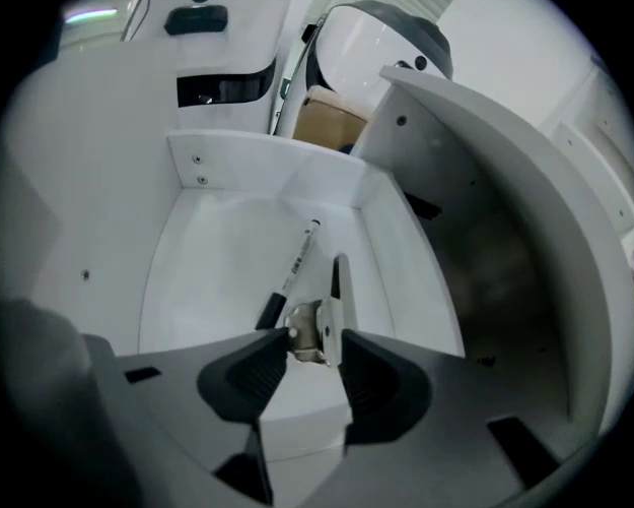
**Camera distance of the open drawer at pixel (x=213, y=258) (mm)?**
145 millimeters

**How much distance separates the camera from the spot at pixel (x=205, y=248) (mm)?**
146 millimeters

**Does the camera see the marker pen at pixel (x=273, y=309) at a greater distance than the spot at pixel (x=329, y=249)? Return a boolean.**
false

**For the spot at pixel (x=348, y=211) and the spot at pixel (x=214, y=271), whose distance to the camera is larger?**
the spot at pixel (x=348, y=211)

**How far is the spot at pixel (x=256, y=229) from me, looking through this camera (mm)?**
172 millimeters

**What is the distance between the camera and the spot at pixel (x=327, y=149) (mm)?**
161 millimeters

